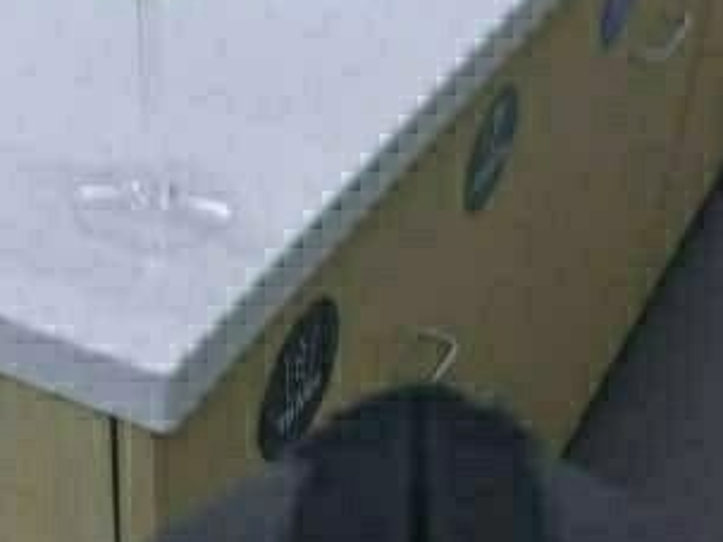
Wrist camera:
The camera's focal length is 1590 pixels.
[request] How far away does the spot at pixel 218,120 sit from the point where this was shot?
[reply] 77.9 centimetres
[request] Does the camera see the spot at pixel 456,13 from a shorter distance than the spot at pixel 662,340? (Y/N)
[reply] Y
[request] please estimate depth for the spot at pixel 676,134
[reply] 180.0 centimetres
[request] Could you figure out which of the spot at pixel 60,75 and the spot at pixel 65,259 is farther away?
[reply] the spot at pixel 60,75
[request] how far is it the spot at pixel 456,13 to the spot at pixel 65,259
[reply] 31.5 centimetres
